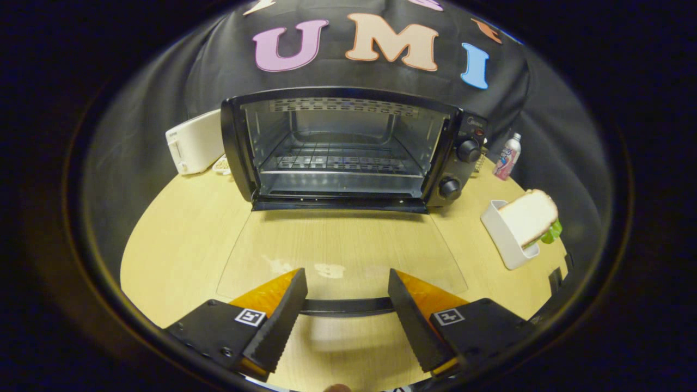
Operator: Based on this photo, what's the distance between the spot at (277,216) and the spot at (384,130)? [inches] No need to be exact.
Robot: Looks like 12 inches.
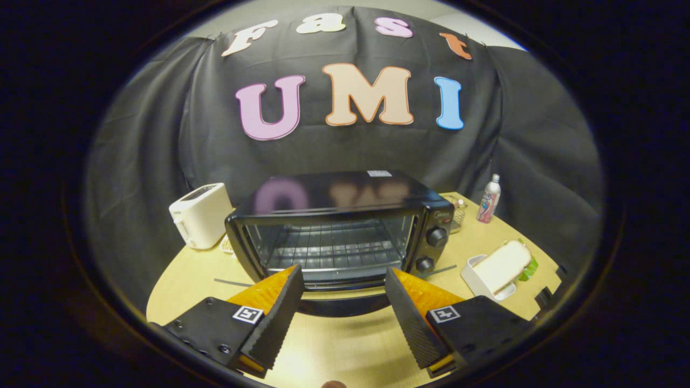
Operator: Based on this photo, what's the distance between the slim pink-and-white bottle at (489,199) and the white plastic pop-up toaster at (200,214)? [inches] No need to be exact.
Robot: Looks like 35 inches.
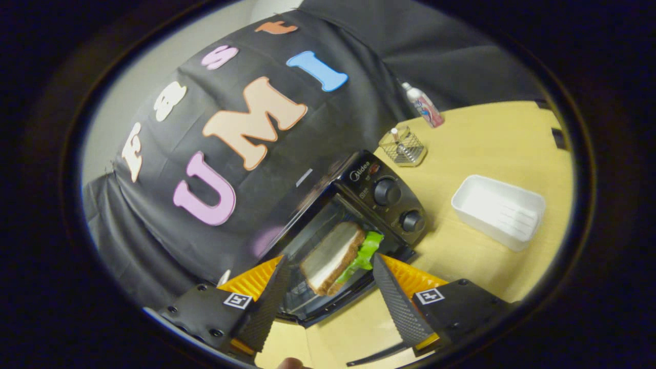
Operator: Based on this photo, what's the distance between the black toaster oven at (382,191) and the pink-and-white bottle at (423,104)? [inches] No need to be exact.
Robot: Looks like 18 inches.
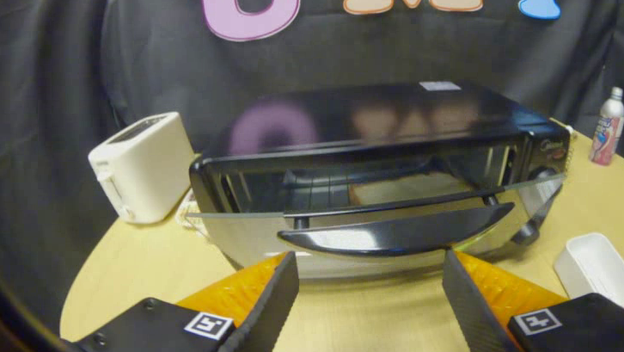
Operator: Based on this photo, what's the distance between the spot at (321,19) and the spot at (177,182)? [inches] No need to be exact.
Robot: Looks like 20 inches.
